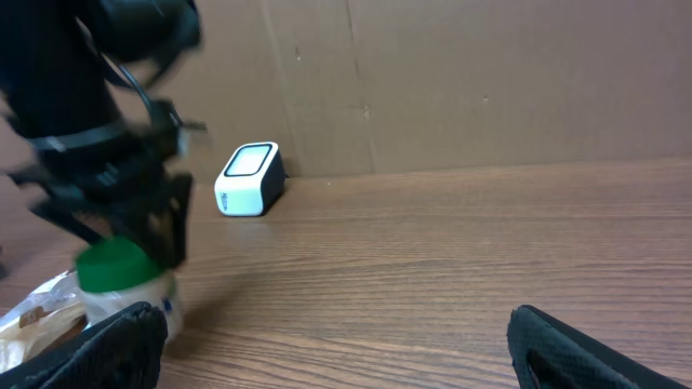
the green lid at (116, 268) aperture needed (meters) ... 0.054
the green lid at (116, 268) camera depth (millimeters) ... 263
